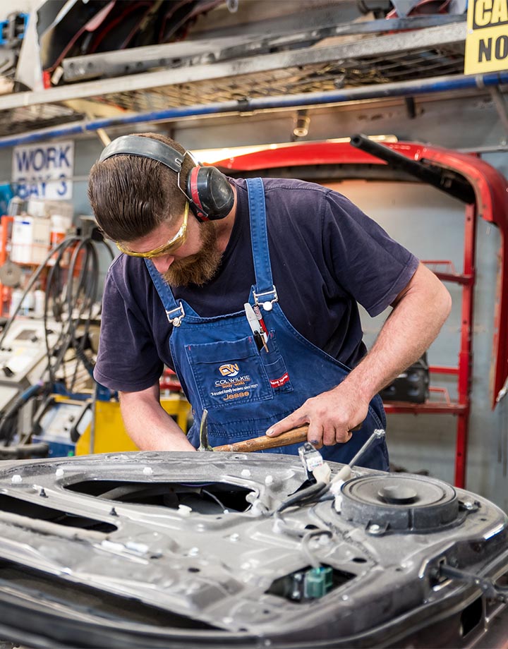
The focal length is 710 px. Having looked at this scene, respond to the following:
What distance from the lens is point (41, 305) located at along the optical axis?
4.52 meters

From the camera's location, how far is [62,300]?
15.0 feet

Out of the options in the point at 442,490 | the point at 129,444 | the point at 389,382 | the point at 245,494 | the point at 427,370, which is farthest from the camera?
the point at 129,444

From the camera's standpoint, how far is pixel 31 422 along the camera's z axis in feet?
12.7

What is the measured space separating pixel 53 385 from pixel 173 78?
5.66 ft

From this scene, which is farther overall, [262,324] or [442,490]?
[262,324]

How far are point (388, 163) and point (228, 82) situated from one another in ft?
3.18

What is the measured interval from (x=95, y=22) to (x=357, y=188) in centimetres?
164

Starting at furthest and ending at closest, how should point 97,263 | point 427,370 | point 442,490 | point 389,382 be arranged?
point 97,263, point 427,370, point 389,382, point 442,490

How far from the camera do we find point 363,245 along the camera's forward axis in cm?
160

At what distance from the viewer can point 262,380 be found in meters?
1.65

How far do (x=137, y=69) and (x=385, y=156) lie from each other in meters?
1.57

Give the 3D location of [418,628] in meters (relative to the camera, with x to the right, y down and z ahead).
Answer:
(0.19, 0.35, 0.82)

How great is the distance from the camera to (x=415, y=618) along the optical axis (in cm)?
82

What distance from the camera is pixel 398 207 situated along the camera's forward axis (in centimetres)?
360

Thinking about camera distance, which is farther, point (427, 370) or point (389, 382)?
point (427, 370)

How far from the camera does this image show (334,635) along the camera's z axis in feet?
2.44

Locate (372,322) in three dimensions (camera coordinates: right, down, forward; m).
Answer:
(0.52, -0.01, 3.07)

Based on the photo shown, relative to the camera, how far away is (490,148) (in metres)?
3.25

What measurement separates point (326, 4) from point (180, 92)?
89 centimetres

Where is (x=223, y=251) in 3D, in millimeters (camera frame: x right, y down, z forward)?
(-73, -173, 1673)

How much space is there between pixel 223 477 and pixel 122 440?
2.40 metres
